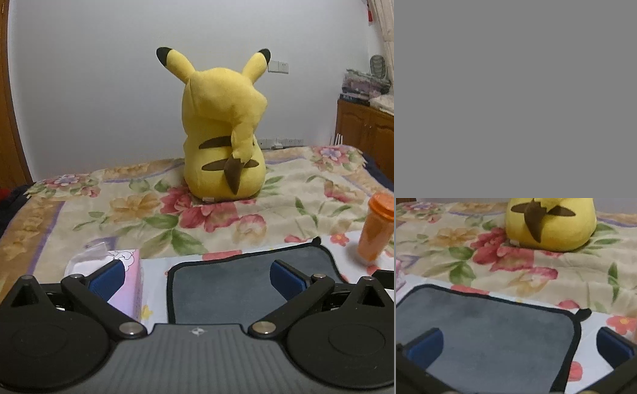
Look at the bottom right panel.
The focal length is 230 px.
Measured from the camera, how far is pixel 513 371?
261mm

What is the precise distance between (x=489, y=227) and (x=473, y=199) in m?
1.092

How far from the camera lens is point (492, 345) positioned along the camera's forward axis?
11.85 inches

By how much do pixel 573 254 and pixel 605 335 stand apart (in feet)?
1.393

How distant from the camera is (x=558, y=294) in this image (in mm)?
425

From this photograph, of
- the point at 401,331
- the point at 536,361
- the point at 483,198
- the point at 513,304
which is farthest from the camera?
the point at 483,198

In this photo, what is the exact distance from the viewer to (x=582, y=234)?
0.535 meters

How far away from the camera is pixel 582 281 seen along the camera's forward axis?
45.1 centimetres

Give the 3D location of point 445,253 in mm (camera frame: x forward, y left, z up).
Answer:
(577, 185, 108)

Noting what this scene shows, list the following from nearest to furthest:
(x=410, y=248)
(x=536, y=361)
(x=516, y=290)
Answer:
(x=536, y=361), (x=516, y=290), (x=410, y=248)

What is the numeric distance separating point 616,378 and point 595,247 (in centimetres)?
54.8

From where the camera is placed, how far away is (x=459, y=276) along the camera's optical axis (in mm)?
494

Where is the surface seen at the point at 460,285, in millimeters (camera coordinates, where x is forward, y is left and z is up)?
(426, 105, 18)

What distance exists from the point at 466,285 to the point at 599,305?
26.4cm

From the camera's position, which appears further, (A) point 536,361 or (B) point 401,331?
(B) point 401,331

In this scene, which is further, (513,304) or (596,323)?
(513,304)

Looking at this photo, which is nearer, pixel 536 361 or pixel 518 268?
pixel 536 361

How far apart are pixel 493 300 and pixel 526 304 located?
0.177 ft

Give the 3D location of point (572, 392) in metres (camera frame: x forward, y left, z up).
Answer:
(0.253, -0.065, -0.114)

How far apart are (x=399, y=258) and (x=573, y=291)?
45.5cm

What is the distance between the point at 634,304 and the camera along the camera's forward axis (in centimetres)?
38.2

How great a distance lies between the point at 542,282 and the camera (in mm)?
461

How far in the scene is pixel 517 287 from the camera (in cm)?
44.7
